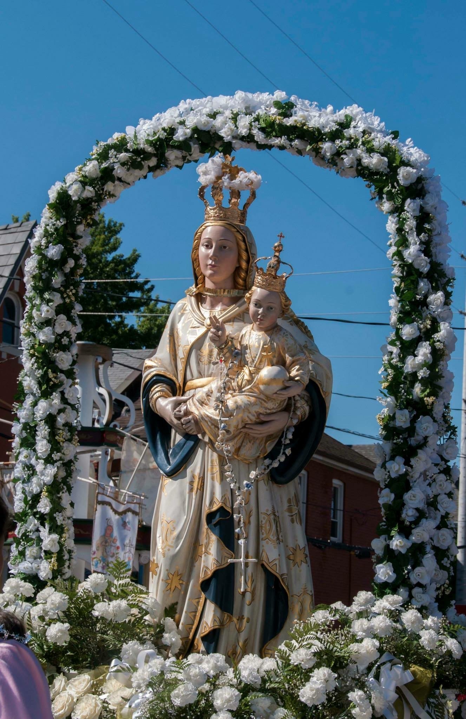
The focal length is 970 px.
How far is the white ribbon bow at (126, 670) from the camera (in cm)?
576.2
